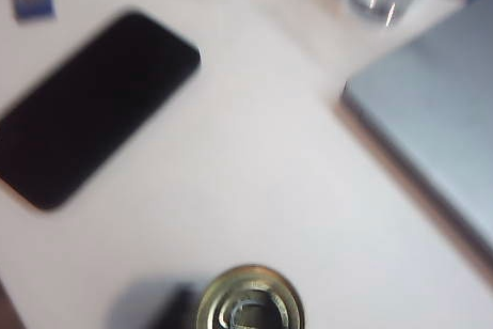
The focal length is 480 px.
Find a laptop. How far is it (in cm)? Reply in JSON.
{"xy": [491, 105], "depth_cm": 36.7}
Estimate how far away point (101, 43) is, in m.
0.386
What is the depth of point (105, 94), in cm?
36.2
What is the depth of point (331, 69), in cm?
40.0
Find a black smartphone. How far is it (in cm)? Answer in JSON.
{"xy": [66, 126], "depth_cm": 34.7}
